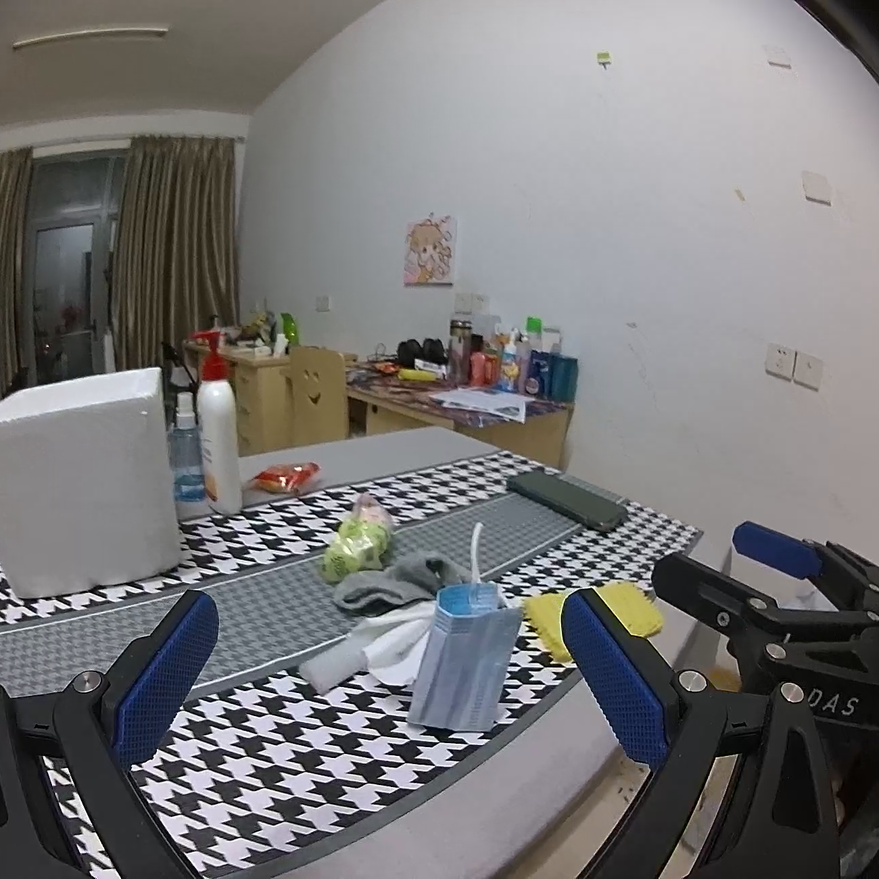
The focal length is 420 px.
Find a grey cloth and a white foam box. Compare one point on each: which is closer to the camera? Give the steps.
Grey cloth: at (413, 578), depth ≈ 31.1 cm
White foam box: at (67, 462), depth ≈ 24.5 cm
Depths: 24.5 < 31.1
Answer: white foam box
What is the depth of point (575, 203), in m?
1.053
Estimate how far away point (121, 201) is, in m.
2.492
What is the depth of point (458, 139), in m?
1.315
